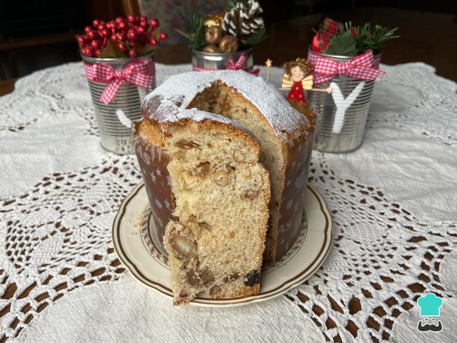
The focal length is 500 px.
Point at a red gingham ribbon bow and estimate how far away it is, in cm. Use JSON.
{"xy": [344, 68], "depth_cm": 50.4}
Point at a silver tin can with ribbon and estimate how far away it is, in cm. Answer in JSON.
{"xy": [341, 120], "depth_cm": 54.1}
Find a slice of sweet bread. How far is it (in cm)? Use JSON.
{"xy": [214, 207], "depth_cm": 36.2}
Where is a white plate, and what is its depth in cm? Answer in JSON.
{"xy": [273, 276], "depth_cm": 39.0}
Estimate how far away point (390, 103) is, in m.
0.661
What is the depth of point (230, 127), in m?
0.348
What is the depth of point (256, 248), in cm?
37.7
